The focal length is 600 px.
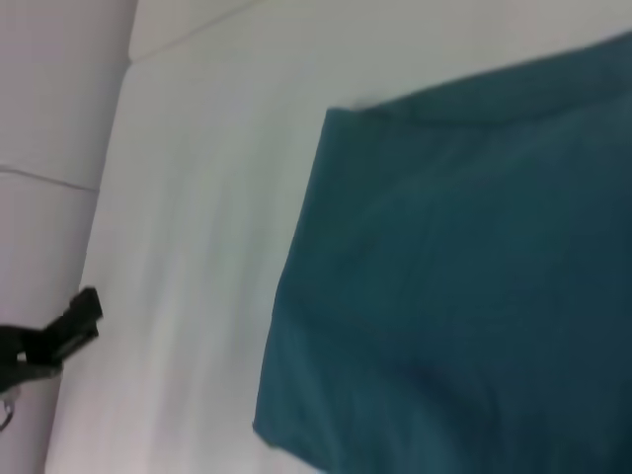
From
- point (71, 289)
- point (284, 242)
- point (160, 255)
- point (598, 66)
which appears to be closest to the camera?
point (598, 66)

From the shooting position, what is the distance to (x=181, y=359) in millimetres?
534

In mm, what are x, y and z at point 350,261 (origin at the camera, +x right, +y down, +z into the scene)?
(18, 14, 371)

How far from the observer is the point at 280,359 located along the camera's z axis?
13.40 inches

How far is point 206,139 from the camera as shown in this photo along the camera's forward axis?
1.902 ft

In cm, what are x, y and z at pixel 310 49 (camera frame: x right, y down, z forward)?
(-0.9, -14.9, 47.2)

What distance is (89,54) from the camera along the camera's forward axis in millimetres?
815

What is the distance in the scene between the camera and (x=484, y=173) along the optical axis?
317 millimetres

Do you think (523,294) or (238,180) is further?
(238,180)

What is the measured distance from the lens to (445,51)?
360 millimetres

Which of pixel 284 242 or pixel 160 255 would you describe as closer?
pixel 284 242

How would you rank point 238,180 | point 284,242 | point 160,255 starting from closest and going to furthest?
point 284,242 → point 238,180 → point 160,255

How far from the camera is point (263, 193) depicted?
48.5 cm

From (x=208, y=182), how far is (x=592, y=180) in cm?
36.8

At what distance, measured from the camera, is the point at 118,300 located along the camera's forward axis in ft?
2.19

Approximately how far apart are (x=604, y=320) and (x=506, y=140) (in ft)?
0.35

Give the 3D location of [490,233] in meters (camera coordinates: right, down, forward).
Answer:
(0.087, -0.003, 0.309)

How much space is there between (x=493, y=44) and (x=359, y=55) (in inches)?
4.49

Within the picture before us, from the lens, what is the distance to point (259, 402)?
34.7cm

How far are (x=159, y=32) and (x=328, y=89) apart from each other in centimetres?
37.6

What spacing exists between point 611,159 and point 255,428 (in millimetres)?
234

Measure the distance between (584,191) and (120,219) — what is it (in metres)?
0.56

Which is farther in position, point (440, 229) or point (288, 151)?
point (288, 151)
